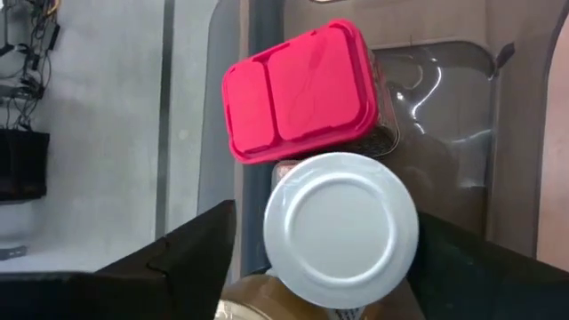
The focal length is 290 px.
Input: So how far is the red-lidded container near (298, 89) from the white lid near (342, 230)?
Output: Approximately 2 inches
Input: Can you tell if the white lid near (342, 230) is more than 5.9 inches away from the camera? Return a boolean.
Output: False
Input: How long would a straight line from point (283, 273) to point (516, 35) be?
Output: Approximately 7 inches
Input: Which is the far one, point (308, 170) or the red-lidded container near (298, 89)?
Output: The red-lidded container near (298, 89)
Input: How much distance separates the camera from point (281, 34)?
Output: Approximately 8 inches
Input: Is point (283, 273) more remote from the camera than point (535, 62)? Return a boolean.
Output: False
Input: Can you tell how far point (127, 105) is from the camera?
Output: Approximately 60 inches
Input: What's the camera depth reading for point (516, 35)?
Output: Approximately 6 inches
